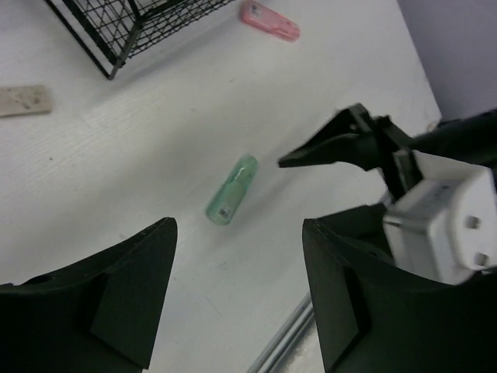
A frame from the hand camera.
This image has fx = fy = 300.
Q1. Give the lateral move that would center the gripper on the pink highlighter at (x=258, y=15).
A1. Right: 15 mm.

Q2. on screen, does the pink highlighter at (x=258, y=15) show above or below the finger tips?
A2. Above.

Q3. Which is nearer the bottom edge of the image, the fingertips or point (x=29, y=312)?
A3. Point (x=29, y=312).

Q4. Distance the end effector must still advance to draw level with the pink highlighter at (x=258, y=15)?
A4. 299 mm.

